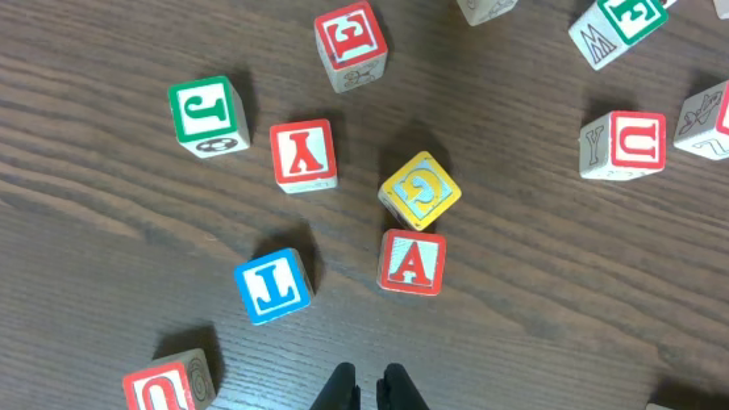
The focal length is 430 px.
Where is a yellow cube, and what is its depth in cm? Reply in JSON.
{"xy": [417, 195], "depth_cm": 21.4}
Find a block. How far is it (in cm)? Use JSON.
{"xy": [207, 105], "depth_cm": 21.1}
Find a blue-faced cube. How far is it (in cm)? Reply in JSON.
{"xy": [271, 277], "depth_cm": 20.9}
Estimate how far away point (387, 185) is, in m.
0.213
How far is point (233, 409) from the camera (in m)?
0.235
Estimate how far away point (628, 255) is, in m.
0.248
